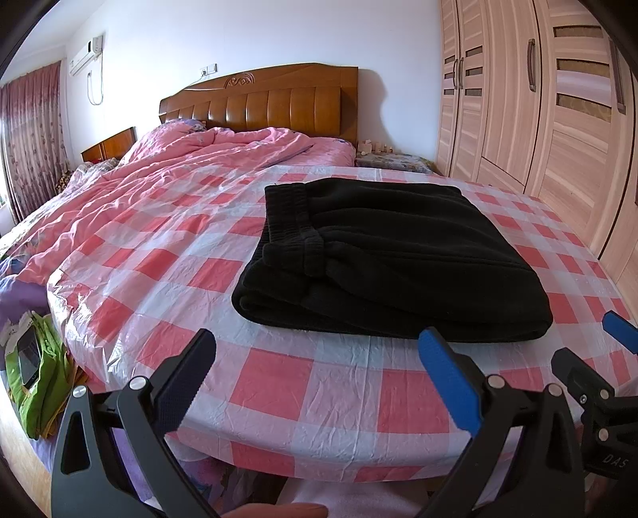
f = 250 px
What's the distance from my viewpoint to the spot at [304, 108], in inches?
57.6
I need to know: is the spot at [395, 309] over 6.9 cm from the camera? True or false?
True
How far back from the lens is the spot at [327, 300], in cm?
17.2
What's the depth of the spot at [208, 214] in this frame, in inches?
16.3
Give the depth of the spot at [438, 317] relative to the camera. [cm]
16.6
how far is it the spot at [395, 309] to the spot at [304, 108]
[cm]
170.5
